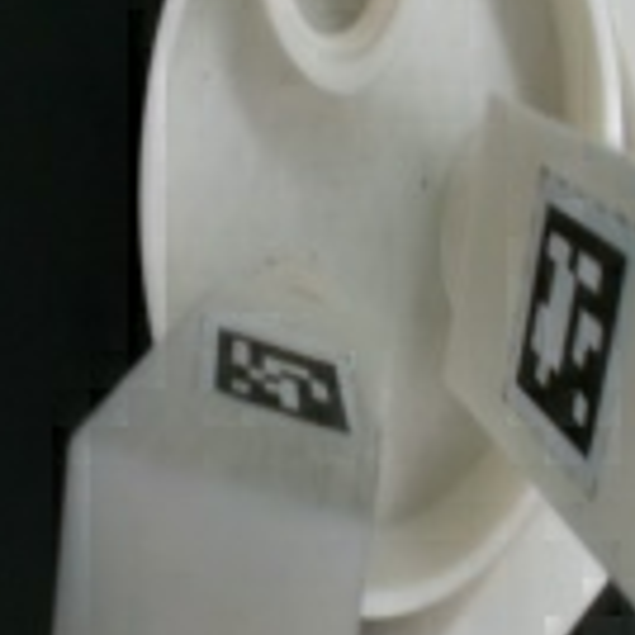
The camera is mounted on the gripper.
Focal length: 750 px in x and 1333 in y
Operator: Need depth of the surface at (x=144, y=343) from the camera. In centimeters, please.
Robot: 18.1
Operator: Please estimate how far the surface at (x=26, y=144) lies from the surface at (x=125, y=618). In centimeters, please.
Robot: 10.0
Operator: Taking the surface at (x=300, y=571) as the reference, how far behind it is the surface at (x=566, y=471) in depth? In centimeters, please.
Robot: 3.6
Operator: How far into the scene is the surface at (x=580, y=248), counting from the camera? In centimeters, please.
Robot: 12.7
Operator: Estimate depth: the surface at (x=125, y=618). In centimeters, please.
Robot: 8.8
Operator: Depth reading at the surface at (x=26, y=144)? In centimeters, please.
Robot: 17.0
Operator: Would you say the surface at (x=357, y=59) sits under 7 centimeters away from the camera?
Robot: No.
